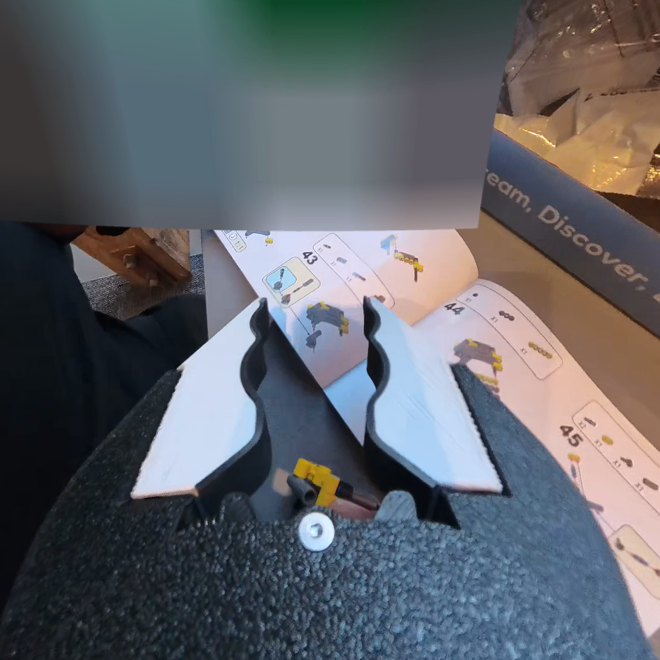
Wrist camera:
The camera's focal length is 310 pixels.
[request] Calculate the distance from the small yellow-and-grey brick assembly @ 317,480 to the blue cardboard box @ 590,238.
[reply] 20.0 cm
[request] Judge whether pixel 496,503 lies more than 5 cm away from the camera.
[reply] yes
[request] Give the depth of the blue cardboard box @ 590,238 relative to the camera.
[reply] 17.8 cm
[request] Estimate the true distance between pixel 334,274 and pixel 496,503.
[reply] 15.7 cm
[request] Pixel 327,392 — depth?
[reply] 19.2 cm
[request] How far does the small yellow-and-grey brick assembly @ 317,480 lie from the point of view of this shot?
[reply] 16.4 cm
